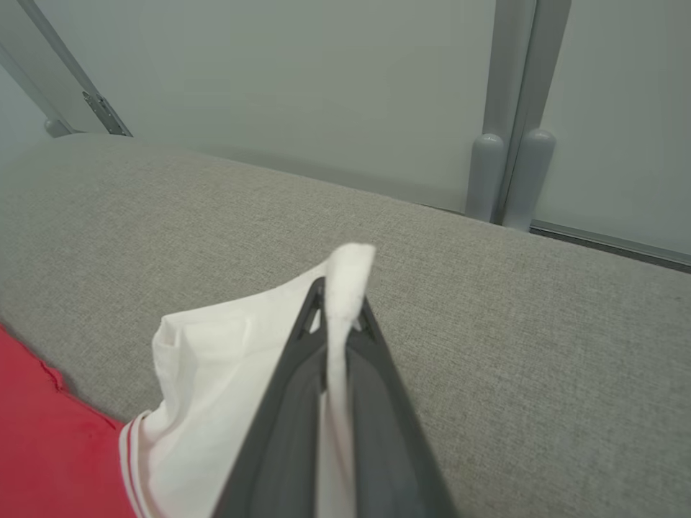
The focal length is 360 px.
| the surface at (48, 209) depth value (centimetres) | 31.1 |
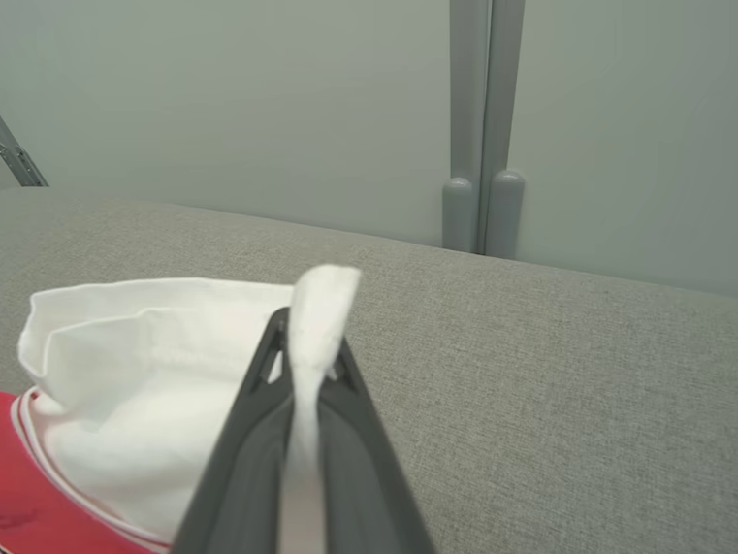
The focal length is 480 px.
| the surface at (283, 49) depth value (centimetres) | 59.1 |
